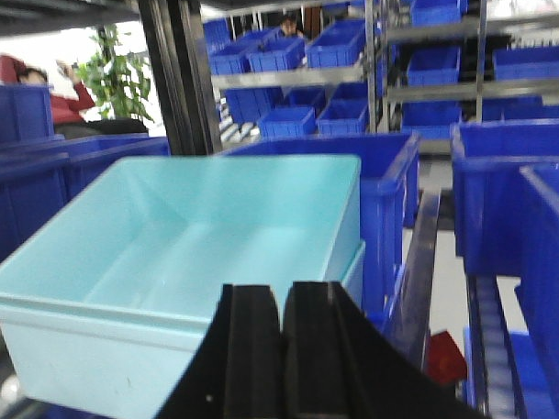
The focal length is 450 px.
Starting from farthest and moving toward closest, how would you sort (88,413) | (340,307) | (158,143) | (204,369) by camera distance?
(158,143) > (88,413) > (340,307) > (204,369)

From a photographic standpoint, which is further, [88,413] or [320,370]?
[88,413]

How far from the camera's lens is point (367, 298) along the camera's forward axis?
1.879ft

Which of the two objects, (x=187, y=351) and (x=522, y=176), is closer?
(x=187, y=351)

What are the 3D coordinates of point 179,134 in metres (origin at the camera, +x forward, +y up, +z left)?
(0.865, 0.145, 0.192)

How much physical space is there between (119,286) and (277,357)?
468 mm

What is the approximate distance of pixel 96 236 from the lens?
0.533m

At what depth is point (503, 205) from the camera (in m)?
0.633

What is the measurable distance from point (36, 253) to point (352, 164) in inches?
13.22

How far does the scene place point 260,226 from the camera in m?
0.569

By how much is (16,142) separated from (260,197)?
0.977 meters

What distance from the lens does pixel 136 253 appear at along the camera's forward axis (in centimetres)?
56.6

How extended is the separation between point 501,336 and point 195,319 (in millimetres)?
375

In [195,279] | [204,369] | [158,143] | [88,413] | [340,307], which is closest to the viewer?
[204,369]

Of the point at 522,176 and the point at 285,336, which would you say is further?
the point at 522,176

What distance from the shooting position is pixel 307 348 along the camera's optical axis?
9.6 centimetres

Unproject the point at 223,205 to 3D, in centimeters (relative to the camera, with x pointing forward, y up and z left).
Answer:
(57.2, 0.5, 7.1)

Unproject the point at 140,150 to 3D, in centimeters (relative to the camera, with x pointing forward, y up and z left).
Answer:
(98.0, 12.8, 30.0)

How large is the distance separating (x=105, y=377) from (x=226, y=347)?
13.53 inches

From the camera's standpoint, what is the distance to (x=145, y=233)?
59.4 cm

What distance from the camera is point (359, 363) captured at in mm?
87

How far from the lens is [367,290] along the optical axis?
22.37 inches

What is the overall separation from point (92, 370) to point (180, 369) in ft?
0.301
